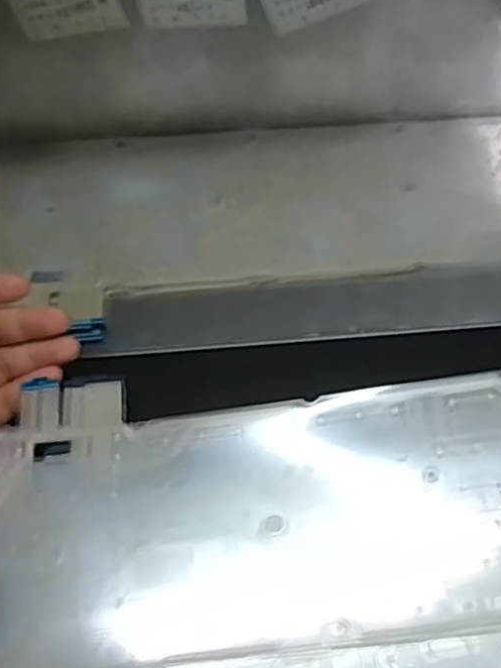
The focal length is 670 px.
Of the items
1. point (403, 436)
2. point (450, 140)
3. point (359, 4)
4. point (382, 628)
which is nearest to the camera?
point (382, 628)

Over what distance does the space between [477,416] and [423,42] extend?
0.259m

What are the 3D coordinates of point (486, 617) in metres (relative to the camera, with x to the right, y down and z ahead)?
(0.110, 0.132, 0.283)

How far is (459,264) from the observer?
43.4 centimetres

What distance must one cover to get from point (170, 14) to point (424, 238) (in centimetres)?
19.5

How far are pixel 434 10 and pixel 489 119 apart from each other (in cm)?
9.2

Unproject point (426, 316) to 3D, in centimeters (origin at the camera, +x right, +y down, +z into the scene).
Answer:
(10.9, -0.8, 41.4)

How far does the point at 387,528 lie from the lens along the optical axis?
1.021ft

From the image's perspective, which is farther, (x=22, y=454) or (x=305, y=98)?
(x=305, y=98)

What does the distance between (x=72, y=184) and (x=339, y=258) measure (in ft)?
0.598

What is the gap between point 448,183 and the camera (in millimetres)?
469

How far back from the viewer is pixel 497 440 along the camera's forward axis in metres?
0.321

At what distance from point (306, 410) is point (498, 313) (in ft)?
0.510

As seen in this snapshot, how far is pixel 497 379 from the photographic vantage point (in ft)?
1.068

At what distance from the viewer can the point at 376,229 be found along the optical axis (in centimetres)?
45.1

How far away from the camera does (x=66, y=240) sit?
464mm

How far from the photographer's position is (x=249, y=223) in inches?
18.19

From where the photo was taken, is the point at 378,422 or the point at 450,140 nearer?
the point at 378,422

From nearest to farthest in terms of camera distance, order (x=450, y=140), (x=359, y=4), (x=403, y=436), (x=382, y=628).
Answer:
1. (x=382, y=628)
2. (x=403, y=436)
3. (x=359, y=4)
4. (x=450, y=140)

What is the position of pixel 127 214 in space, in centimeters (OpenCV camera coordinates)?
(-7.5, -7.0, 47.1)

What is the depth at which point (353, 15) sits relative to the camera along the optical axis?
447mm

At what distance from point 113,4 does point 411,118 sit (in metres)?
0.203

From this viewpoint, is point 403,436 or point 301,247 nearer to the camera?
point 403,436
